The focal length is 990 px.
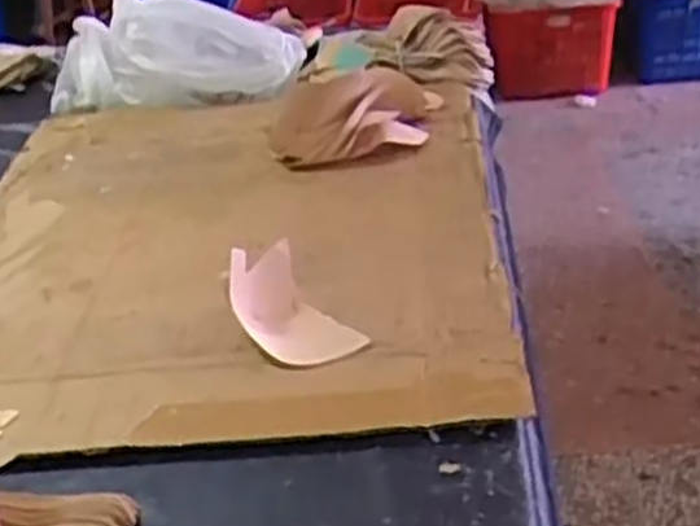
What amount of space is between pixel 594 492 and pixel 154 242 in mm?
1049

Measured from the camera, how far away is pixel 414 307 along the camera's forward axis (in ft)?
3.006

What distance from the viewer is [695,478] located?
1778 mm

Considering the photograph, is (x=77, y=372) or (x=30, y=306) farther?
(x=30, y=306)

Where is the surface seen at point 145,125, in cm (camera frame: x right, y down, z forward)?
(-29.2, -19.7, 141.0)

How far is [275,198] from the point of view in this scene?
1124mm

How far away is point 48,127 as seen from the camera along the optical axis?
4.715 ft

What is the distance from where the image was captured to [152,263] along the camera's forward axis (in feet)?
3.356

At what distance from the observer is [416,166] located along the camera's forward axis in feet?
3.857

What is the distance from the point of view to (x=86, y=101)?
5.101 ft

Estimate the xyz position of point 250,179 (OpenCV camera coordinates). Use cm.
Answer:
(-12.0, -10.1, 119.4)

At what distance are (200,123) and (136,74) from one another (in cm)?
12.3

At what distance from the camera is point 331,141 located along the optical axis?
1.202m

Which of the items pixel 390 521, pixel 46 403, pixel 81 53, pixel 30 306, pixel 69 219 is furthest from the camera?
pixel 81 53

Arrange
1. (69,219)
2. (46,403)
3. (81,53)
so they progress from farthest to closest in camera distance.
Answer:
(81,53) → (69,219) → (46,403)

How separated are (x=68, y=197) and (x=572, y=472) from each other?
110.3 cm

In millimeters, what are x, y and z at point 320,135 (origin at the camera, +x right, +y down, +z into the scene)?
(-36, -157, 1207)

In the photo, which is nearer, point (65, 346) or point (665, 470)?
point (65, 346)

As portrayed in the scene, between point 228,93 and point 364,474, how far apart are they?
0.873 m

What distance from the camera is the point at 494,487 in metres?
0.732

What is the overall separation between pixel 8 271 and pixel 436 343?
1.642 ft

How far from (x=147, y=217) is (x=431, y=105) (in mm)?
426

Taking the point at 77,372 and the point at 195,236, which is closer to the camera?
the point at 77,372
